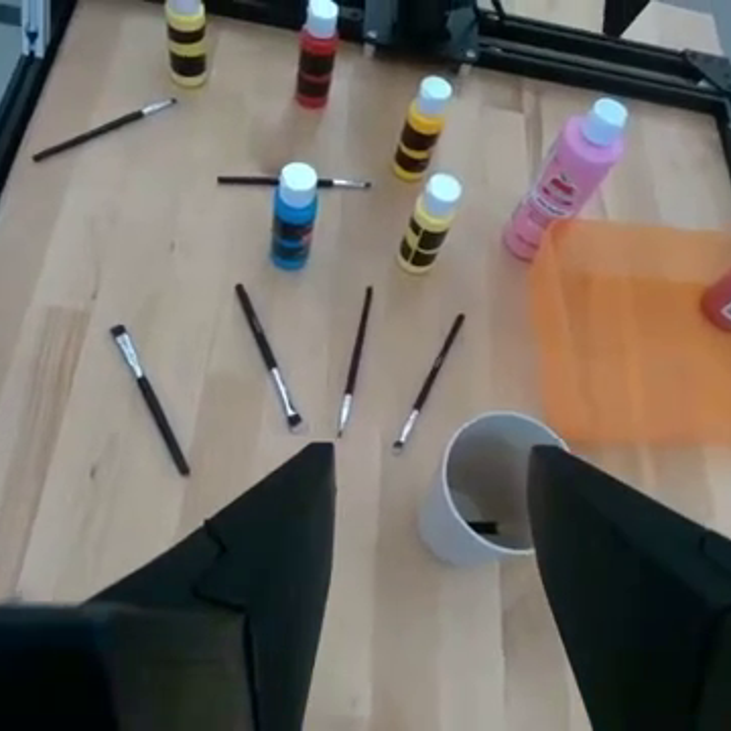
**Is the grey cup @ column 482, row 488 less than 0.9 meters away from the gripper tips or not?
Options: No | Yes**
Yes

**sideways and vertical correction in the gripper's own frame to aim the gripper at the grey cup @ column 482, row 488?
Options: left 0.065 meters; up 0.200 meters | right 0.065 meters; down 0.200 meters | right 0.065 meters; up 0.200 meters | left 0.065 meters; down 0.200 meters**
right 0.065 meters; down 0.200 meters

